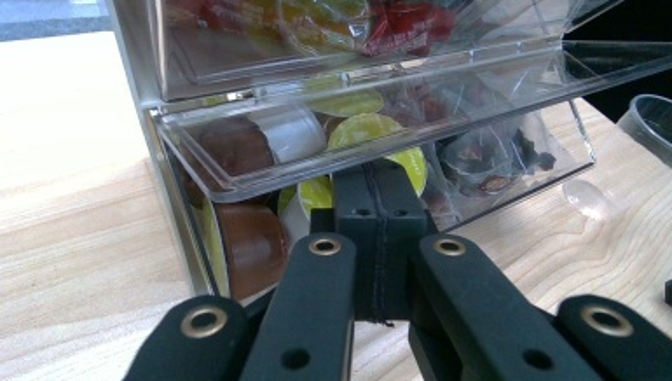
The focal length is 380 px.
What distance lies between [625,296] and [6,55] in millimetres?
539

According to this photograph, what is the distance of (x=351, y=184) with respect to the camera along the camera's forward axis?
4.23 inches

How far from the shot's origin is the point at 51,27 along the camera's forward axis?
4.397ft

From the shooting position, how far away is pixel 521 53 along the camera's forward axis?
22.4 centimetres

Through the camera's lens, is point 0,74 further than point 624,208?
No

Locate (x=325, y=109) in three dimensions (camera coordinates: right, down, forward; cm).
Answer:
(-0.5, -4.1, 19.1)

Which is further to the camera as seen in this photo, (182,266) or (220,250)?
(182,266)

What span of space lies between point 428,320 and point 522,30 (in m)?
0.197

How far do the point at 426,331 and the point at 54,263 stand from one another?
0.235 m

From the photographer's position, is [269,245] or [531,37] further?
[531,37]

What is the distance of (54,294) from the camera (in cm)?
21.4

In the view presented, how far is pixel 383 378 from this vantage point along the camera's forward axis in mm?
219

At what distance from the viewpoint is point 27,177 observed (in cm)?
25.4

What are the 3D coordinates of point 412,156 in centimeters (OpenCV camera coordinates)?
(4.0, -1.8, 19.9)

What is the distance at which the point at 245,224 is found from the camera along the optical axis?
6.57 inches

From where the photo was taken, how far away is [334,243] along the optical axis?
7.9 centimetres

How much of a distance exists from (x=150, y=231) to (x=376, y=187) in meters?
0.196
